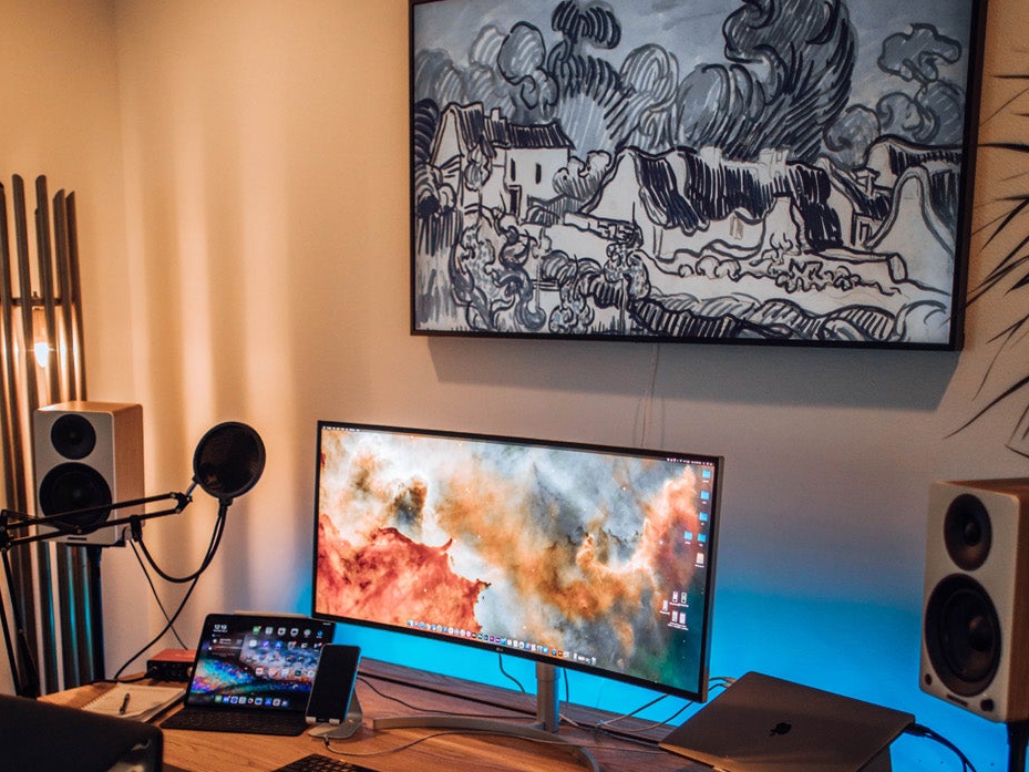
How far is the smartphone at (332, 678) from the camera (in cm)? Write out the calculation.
Edges: (345, 644), (323, 724)
True size across the line of sight: about 16.9 cm
Apparent size = sqrt((345 - 323)^2 + (724 - 644)^2) = 83 px
Focal length: about 1290 px
Depth = focal length * true size / apparent size = 1290 * 16.9 / 83 = 262.7 cm
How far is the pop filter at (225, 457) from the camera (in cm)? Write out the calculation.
Edges: (229, 421), (229, 501)
True size across the line of sight: about 18.1 cm
Apparent size = 501 - 421 = 80 px
Depth = focal length * true size / apparent size = 1290 * 18.1 / 80 = 291.9 cm
